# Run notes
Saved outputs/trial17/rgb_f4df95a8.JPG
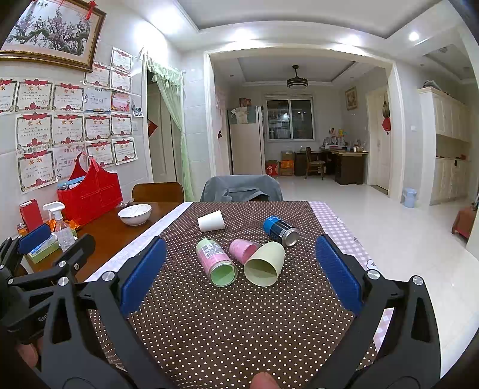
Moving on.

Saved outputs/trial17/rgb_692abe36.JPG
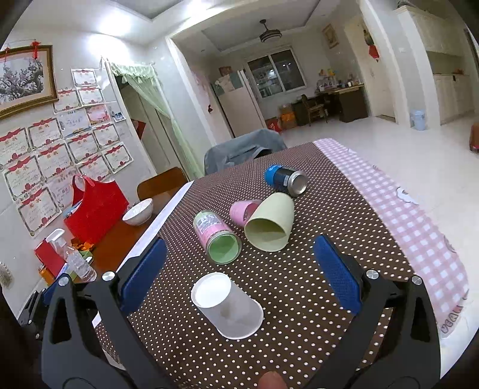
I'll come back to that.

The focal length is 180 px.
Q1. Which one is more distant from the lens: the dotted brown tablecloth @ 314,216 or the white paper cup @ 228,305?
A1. dotted brown tablecloth

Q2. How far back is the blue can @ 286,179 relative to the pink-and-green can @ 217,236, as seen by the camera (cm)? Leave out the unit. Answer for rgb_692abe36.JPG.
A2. 11

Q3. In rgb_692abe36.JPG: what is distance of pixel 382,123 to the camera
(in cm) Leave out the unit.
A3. 245

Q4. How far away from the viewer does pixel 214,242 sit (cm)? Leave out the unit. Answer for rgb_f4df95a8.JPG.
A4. 46

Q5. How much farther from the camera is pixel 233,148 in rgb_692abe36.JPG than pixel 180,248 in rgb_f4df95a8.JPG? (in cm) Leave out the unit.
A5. 56

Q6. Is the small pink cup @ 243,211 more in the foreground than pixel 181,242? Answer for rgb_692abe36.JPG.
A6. Yes.

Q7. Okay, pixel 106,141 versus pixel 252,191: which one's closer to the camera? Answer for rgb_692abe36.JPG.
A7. pixel 252,191

